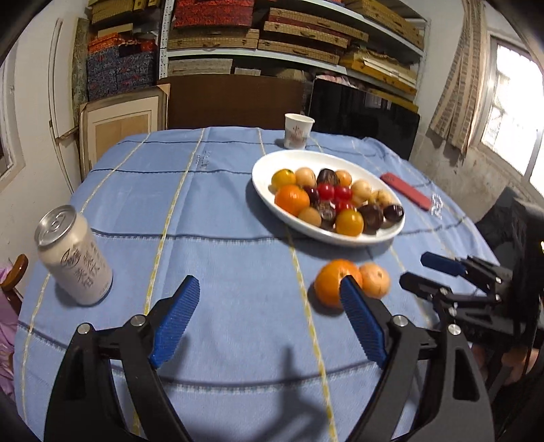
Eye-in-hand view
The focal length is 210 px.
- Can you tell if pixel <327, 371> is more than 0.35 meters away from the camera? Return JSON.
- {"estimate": false}
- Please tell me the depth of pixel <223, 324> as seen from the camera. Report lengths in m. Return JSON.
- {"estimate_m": 0.170}
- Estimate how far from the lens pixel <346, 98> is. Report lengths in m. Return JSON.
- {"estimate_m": 1.094}
